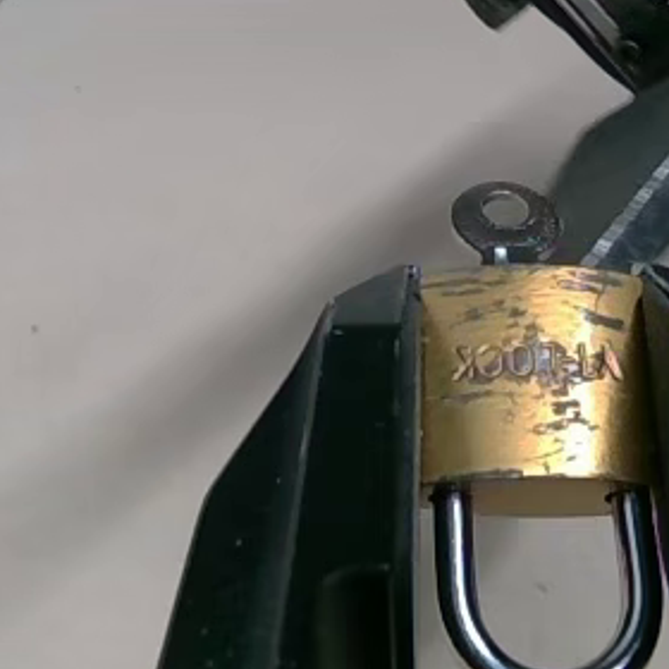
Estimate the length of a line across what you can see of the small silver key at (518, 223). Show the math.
Real size ≈ 1.3 cm
Edges: (452, 223), (560, 223)
Size in pixels = 560 − 452 = 108 px
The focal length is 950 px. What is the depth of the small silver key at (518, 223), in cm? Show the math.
Distance from the camera = focal length × real size ÷ size in pixels = 950 × 1.3 ÷ 108 = 11.4 cm
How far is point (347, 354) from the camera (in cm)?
8.0
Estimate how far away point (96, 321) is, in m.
0.270
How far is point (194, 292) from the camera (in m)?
0.284
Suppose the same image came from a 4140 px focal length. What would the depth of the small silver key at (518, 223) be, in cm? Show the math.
Distance from the camera = focal length × real size ÷ size in pixels = 4140 × 1.3 ÷ 108 = 49.8 cm
